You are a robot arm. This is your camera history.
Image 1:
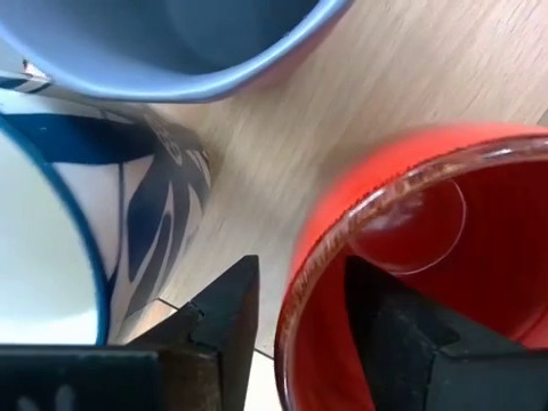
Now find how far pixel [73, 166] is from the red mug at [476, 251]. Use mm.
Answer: Just about 147mm.
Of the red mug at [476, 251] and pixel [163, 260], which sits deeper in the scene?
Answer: I think the red mug at [476, 251].
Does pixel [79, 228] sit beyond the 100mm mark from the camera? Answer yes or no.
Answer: No
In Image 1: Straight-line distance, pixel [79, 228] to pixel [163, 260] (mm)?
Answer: I get 33mm.
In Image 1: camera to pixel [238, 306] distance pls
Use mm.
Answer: I'd estimate 72mm.
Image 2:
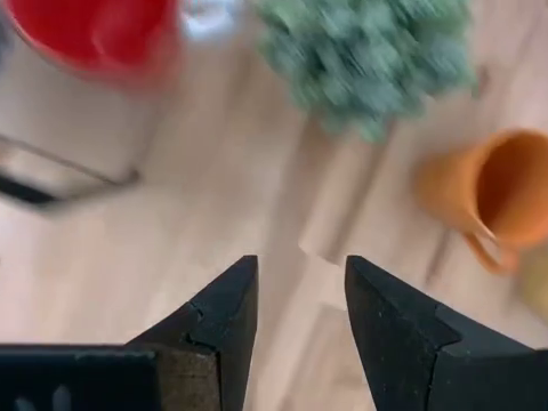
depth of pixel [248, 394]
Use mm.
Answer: It's 356mm away.
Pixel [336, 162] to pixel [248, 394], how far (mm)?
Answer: They're about 240mm apart.
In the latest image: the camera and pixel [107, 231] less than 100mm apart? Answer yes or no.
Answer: No
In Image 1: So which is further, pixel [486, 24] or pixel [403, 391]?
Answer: Pixel [486, 24] sits farther back.
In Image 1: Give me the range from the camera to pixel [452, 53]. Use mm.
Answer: Its depth is about 147mm.
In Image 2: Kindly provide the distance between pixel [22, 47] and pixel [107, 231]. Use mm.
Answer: Roughly 164mm in a straight line.
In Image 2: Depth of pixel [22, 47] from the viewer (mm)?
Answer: 298mm, roughly.
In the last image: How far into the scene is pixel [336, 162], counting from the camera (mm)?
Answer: It's about 353mm away.
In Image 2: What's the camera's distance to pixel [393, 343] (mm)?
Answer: 75mm from the camera.
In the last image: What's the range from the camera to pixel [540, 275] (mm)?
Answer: Roughly 369mm from the viewpoint.
